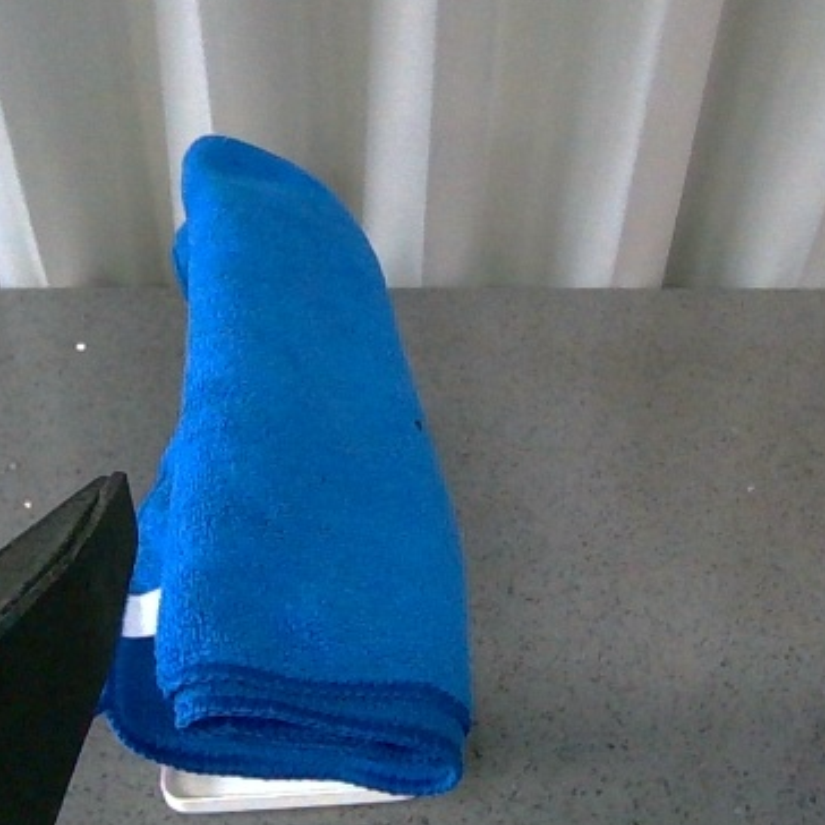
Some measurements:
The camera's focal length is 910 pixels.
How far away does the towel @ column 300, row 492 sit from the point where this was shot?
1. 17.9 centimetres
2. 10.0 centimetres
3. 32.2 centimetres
3
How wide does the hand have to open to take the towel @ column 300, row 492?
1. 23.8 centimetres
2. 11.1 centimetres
2
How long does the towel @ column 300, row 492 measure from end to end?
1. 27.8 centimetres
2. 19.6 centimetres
1
